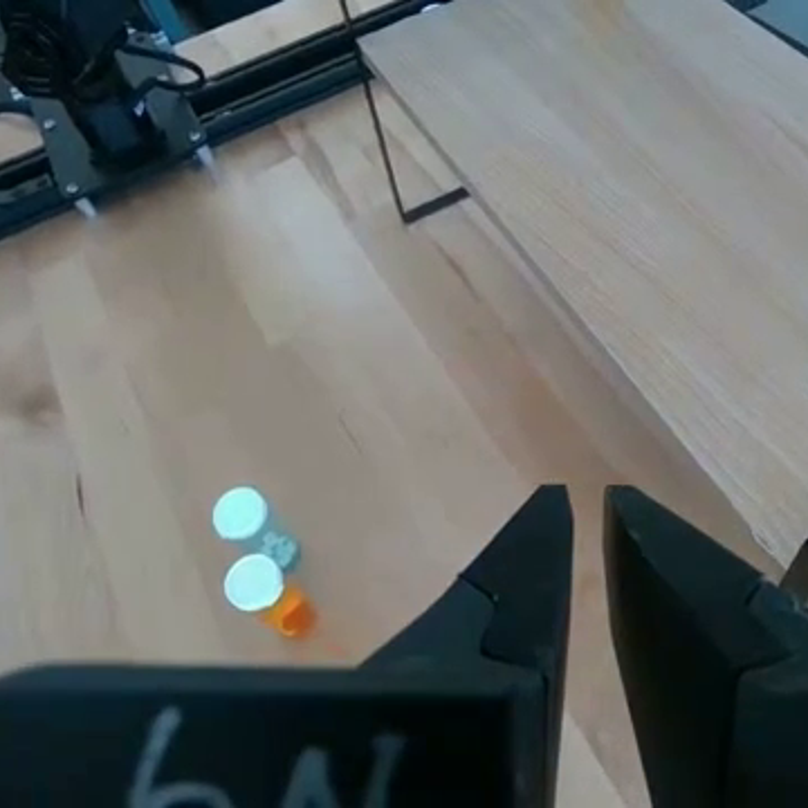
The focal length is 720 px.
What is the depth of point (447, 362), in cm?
48.4
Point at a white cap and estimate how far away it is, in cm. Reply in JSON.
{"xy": [254, 584], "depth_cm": 34.6}
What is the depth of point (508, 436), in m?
0.447
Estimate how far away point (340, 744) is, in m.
0.035
